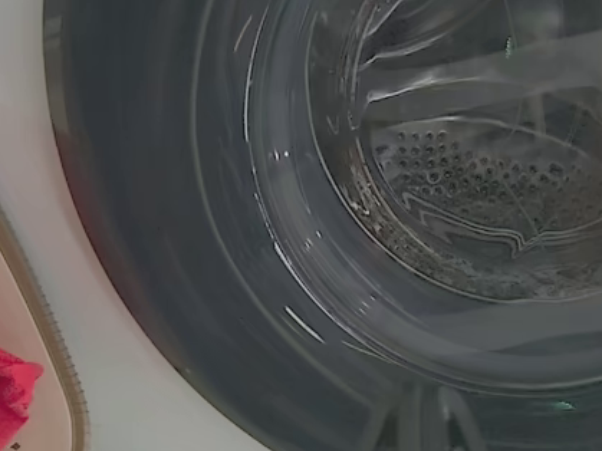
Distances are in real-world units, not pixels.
Next, the distance between the spot at pixel (530,257) and the spot at pixel (436,229).
=> 58 mm.
What is the distance between the camera and the spot at pixel (193,49)?
=> 349 mm.
how far is it the spot at pixel (444,262) to the spot at pixel (193,49)
=> 181 mm.
Camera distance of the spot at pixel (13,17)?
=> 390 mm.
